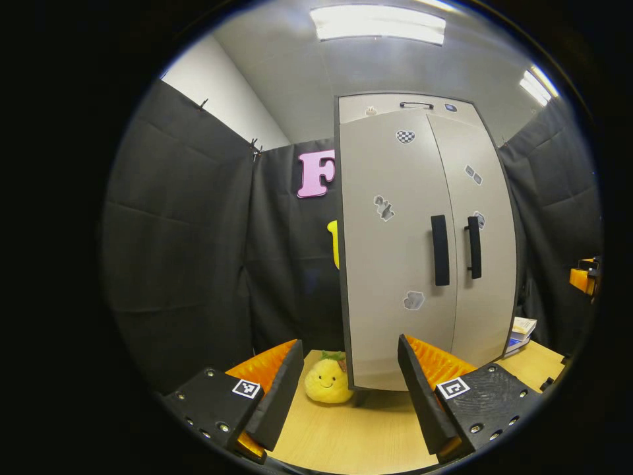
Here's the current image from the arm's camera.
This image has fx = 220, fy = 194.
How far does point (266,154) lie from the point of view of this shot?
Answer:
51.8 in
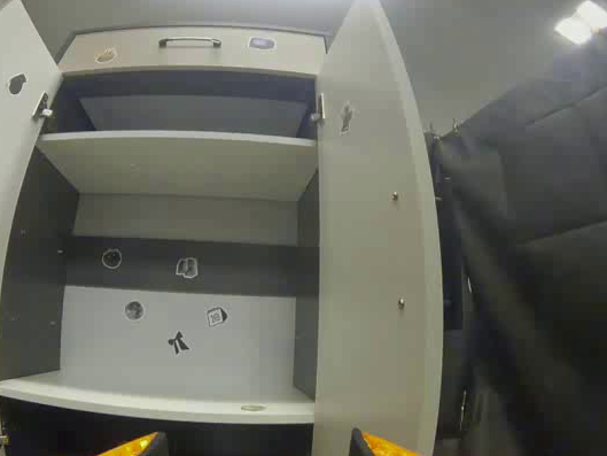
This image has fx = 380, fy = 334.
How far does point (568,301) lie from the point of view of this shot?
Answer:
28.6 in
